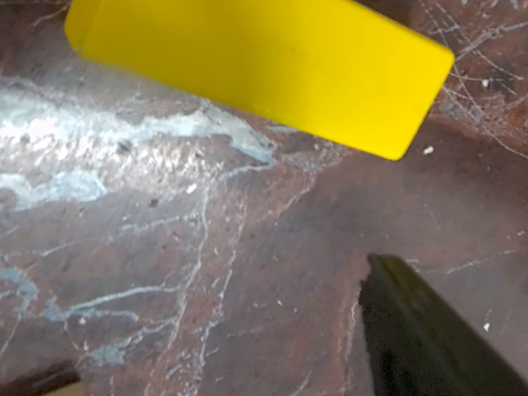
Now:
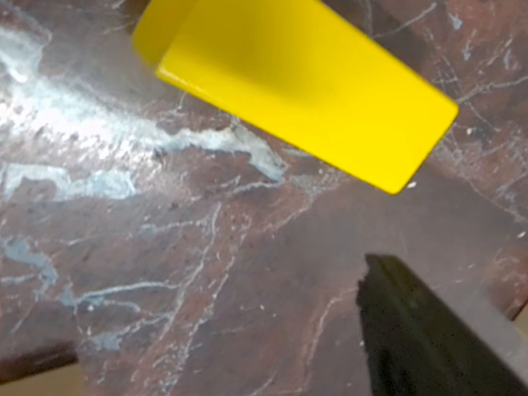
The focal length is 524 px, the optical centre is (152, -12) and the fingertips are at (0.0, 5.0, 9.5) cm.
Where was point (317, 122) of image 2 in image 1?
[296, 93]
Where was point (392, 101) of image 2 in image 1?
[378, 61]
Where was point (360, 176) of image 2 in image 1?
[362, 147]
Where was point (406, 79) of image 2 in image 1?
[391, 35]
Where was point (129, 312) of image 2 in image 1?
[127, 322]
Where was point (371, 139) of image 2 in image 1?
[363, 105]
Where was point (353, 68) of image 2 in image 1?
[326, 29]
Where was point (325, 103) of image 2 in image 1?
[300, 72]
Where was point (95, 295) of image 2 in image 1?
[85, 307]
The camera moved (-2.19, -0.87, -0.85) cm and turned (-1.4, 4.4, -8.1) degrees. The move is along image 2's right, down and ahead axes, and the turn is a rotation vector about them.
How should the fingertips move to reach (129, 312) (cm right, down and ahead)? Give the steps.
Same point in image 1: (127, 322)
Lens distortion: small
With the camera's turn undone = (127, 322) rotated by (1.4, -4.4, 8.1) degrees = (41, 298)
Shift in x = 41 - 129 = -88 px
Pixels from centre = 41 - 152 = -111 px
Depth = (focal length * move right - pixels from centre * move ahead) / shift = (524 * (-2.19) - (-111) * (-0.85)) / (-88) = (-1147.56 - 94.35) / (-88) = -1241.91 / (-88) = 14.1 cm
Right of the camera: about -0.6 cm
Down from the camera: about 8.2 cm
Offset = (right, down, depth) - fingertips = (-0.6, 8.2, 14.1) - (0.0, 5.0, 9.5) = (-0.6, 3.2, 4.6) cm
Would the fingertips close on that exact spot? no
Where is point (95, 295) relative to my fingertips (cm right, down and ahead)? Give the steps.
Same point in image 1: (85, 307)
Lens distortion: small
With the camera's turn undone = (85, 307) rotated by (1.4, -4.4, 8.1) degrees = (1, 279)
Shift in x = 1 - 95 = -94 px
Pixels from centre = 1 - 152 = -151 px
Depth = (focal length * move right - pixels from centre * move ahead) / shift = (524 * (-2.19) - (-151) * (-0.85)) / (-94) = (-1147.56 - 128.35) / (-94) = -1275.91 / (-94) = 13.6 cm
Right of the camera: about -1.5 cm
Down from the camera: about 7.5 cm
Offset = (right, down, depth) - fingertips = (-1.5, 7.5, 13.6) - (0.0, 5.0, 9.5) = (-1.5, 2.5, 4.1) cm
Would the fingertips close on that exact spot? no
